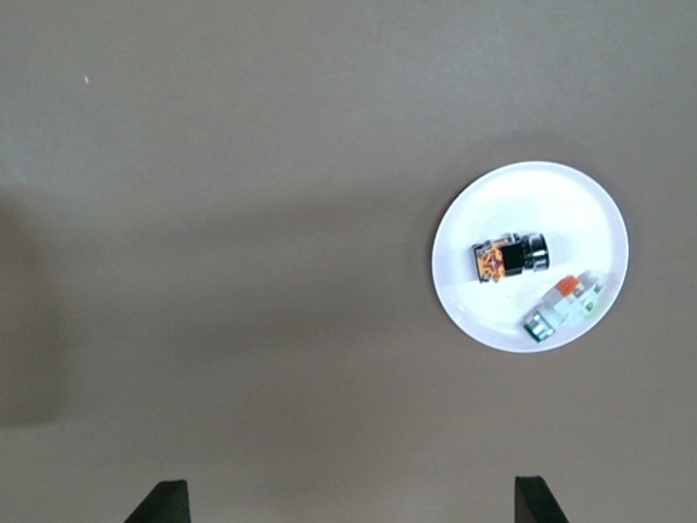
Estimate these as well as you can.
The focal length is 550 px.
Work out how far the orange switch near (510, 257) is from the white plate near (528, 200).
(A) 12.4 cm
(B) 5.7 cm
-> (B) 5.7 cm
depth of the white plate near (528, 200)
(A) 6.3 cm
(B) 12.7 cm
(C) 25.4 cm
(D) 51.0 cm
-> (D) 51.0 cm
From this vantage point, how far off is the orange switch near (510, 257)?
(A) 72.6 cm
(B) 105.1 cm
(C) 50.2 cm
-> (C) 50.2 cm
Can you tell how far the spot at (630, 488) is from the camera?
(A) 57.3 cm
(B) 105.0 cm
-> (A) 57.3 cm
